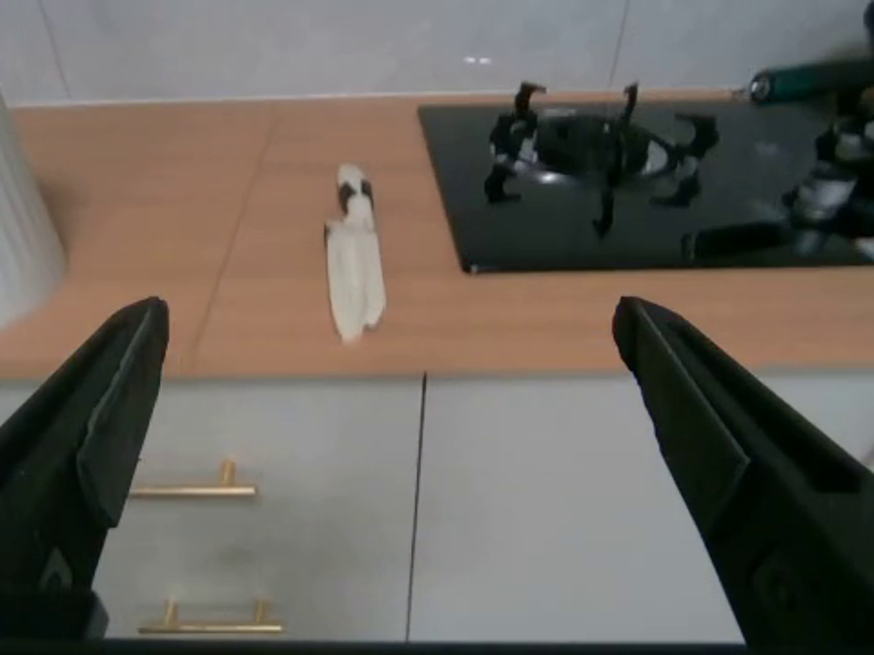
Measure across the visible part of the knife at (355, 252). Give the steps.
True span ≈ 4.2 cm
Opposite edges: (326, 255), (379, 250)
Span in the image = sqrt((379 - 326)^2 + (255 - 250)^2) = 53 px
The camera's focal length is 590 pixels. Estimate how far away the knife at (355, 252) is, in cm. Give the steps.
Depth = focal length * true span / span in the image = 590 * 4.2 / 53 = 46.8 cm
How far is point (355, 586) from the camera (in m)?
0.655
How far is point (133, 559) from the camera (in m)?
0.598
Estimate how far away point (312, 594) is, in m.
0.665
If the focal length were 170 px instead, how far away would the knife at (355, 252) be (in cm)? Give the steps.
Depth = focal length * true span / span in the image = 170 * 4.2 / 53 = 13.5 cm
